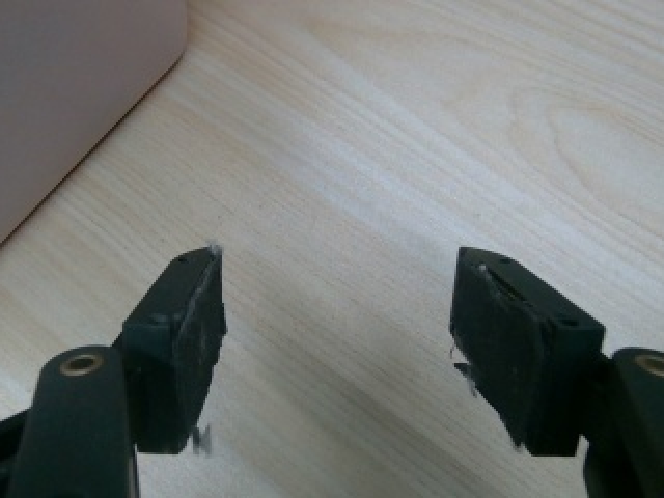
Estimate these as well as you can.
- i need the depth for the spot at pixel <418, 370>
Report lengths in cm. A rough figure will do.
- 13 cm
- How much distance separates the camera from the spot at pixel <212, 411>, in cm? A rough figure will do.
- 12 cm
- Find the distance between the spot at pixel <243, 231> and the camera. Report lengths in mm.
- 138 mm
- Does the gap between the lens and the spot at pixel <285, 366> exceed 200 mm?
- no
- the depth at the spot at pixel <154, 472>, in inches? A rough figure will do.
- 5 in
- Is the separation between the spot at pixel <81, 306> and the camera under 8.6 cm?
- no
